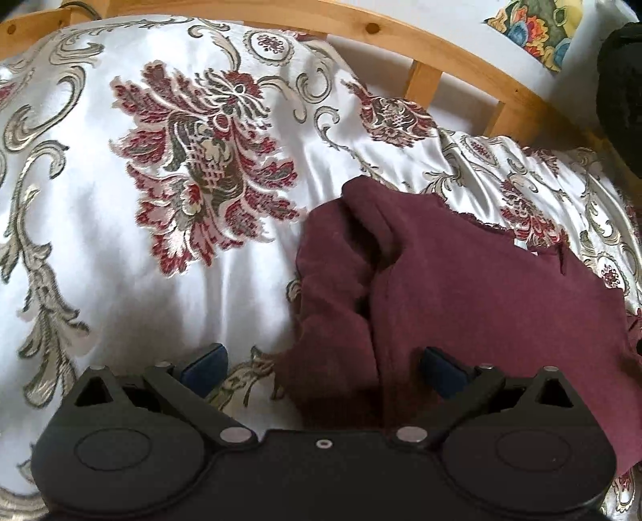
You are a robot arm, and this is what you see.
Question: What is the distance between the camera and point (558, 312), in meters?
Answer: Approximately 0.219 meters.

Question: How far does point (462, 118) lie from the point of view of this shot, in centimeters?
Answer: Approximately 44.5 centimeters.

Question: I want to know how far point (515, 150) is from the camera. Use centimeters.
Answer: Approximately 41.4 centimeters.

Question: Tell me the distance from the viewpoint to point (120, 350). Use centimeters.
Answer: Approximately 10.7 centimeters.

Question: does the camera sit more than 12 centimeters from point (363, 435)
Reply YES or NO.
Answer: NO.

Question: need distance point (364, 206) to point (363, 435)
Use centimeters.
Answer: Approximately 17.5 centimeters.

